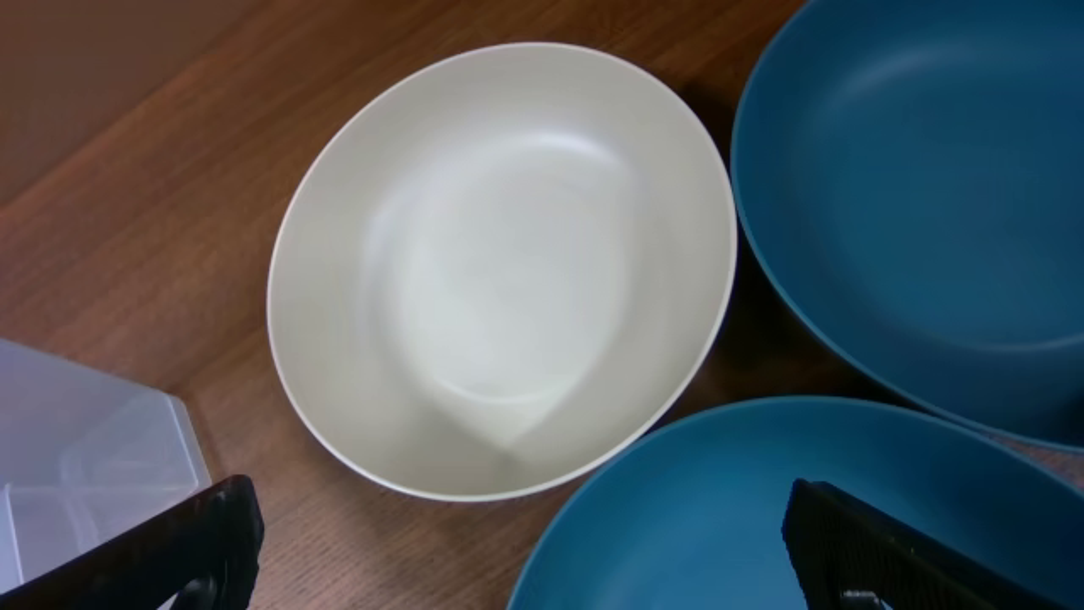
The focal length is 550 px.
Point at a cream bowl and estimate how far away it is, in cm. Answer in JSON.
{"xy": [510, 273], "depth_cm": 27.2}
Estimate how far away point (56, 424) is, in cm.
21.2
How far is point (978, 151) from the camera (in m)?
0.235
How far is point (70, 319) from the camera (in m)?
0.344
